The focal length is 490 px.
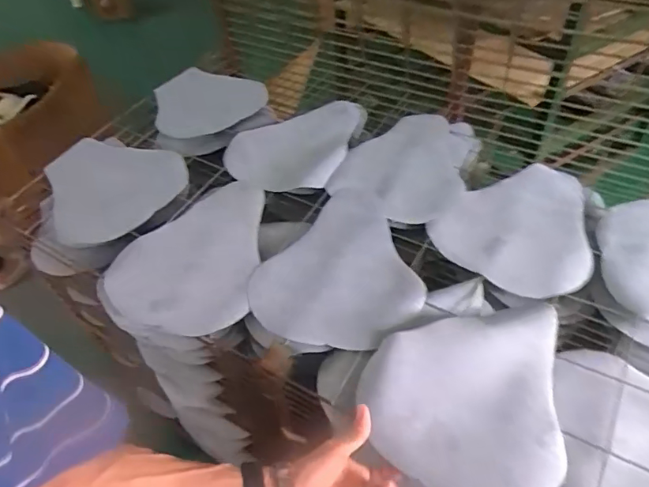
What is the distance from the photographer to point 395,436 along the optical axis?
58.3 cm

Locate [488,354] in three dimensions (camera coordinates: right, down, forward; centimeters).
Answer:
(21.2, 14.3, 62.8)

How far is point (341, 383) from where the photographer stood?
2.068 feet

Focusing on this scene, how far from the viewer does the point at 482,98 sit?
39.40 inches

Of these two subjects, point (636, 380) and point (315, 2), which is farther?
point (315, 2)

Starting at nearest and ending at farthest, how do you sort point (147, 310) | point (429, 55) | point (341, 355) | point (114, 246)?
1. point (341, 355)
2. point (147, 310)
3. point (114, 246)
4. point (429, 55)

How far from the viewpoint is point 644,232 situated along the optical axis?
29.87 inches

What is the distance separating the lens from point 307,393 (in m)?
0.64

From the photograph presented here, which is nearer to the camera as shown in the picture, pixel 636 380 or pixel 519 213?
pixel 636 380

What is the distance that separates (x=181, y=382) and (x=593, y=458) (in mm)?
663

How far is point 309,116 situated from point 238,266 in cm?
41.4

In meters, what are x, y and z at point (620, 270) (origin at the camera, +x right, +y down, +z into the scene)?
(0.441, 0.041, 0.723)

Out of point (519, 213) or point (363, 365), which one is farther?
point (519, 213)

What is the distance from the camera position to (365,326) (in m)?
0.68

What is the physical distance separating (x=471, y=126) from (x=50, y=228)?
0.85 metres

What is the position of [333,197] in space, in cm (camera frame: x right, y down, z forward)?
(1.6, -8.2, 86.3)

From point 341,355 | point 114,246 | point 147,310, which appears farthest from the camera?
point 114,246

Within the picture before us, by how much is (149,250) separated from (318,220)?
0.947 feet

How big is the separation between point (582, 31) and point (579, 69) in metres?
0.07

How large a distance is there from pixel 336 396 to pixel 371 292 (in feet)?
0.54

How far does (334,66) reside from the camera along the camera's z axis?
1.15 metres

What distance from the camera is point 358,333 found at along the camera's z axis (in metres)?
0.68

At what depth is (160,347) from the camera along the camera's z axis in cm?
77.7
